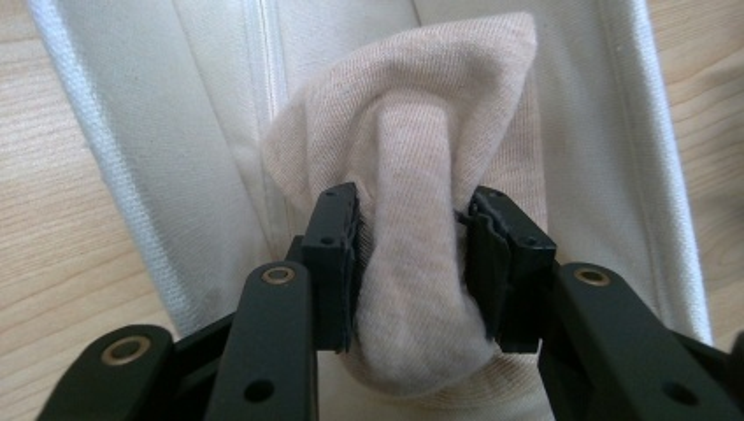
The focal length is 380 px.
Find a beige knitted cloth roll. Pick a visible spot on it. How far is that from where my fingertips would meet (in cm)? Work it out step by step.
Where the fingertips would meet: at (406, 217), depth ≈ 11.2 cm
Beige knitted cloth roll: at (411, 121), depth ≈ 9.5 cm
Forward = object depth - fingertip depth = 9.5 - 11.2 = -1.7 cm
Right of the fingertips ≈ 0.0 cm
Down from the fingertips ≈ -2.4 cm
Total distance = √(forward² + right² + down²) = √((-1.7)² + 0.0² + (-2.4)²) = 2.9 cm
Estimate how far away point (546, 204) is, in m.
0.103
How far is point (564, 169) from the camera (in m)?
0.111
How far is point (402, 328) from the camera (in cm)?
8.5
